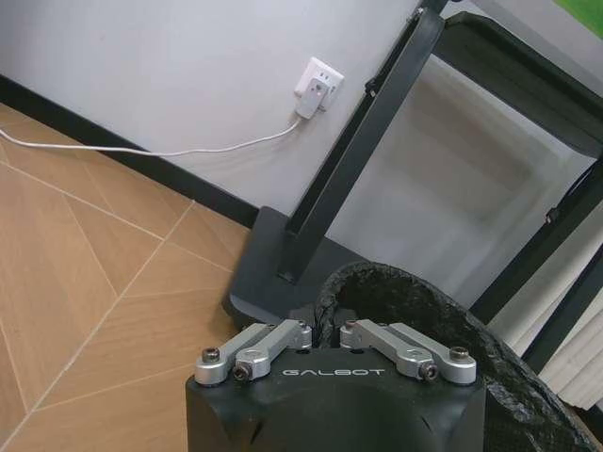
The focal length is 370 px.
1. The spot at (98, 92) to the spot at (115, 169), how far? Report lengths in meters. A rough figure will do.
0.17 m
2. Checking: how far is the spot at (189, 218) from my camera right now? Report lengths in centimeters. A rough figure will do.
86 cm
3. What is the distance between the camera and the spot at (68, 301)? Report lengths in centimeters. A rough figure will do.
49 cm
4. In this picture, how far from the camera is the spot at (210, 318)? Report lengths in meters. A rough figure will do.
0.61 m
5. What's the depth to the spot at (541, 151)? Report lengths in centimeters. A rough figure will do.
90 cm
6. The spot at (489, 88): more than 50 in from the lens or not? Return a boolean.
false
